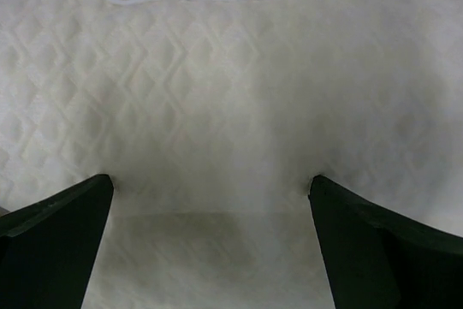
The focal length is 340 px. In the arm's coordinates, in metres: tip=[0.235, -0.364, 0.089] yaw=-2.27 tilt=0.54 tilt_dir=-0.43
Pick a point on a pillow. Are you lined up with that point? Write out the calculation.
Pillow: at (211, 103)
Going straight down, the gripper lands at: (209, 182)
Offset right in the image ≈ 0.000 m
Offset up in the image ≈ 0.034 m
Image right, in the arm's axes = (cos(yaw), sin(yaw)) = (cos(-2.27), sin(-2.27)) = (-0.644, -0.765)
Image up, in the arm's axes = (-sin(yaw), cos(yaw)) = (0.765, -0.644)
Move = offset right × image right + offset up × image up = 0.000 × (-0.644, -0.765) + 0.034 × (0.765, -0.644) = (0.026, -0.022) m
New position = tip + move = (0.235, -0.364) + (0.026, -0.022) = (0.261, -0.386) m
Distance to move = √(0.026² + (-0.022)²) = 0.034 m
Lined up (within 0.02 m)? 0.034 ≥ 0.02, so no
